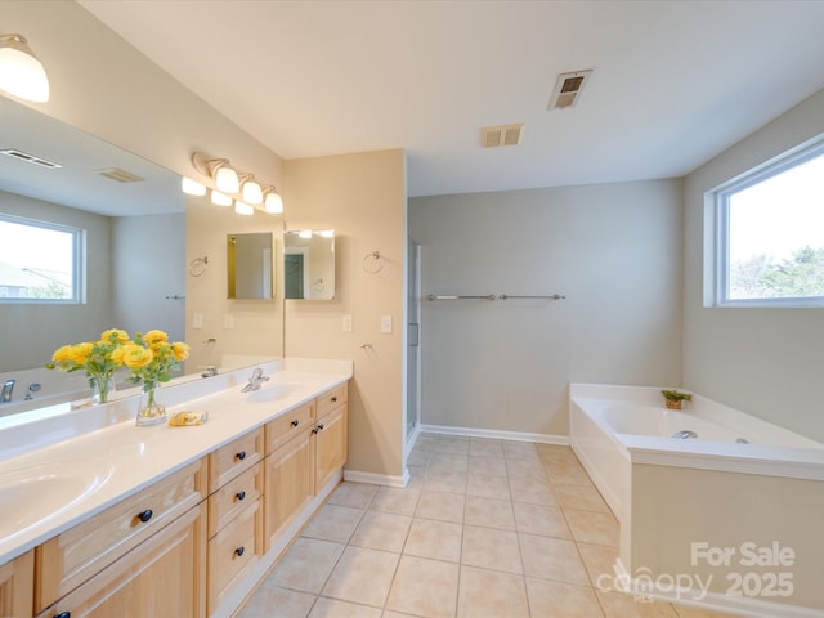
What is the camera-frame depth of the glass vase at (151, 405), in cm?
134.6
